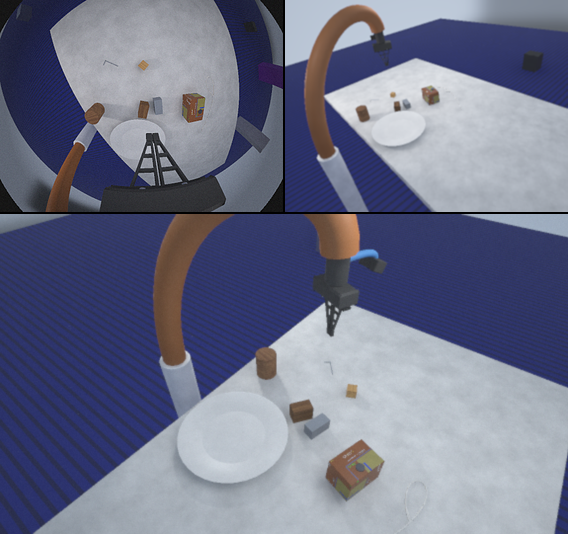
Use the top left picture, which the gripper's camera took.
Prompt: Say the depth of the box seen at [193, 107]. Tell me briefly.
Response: About 0.330m from the camera.

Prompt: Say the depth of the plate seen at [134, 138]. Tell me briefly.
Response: About 0.454m from the camera.

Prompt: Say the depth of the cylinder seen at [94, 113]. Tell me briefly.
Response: About 0.318m from the camera.

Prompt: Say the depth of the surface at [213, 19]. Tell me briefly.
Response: About 0.244m from the camera.

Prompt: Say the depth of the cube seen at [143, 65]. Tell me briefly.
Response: About 0.311m from the camera.

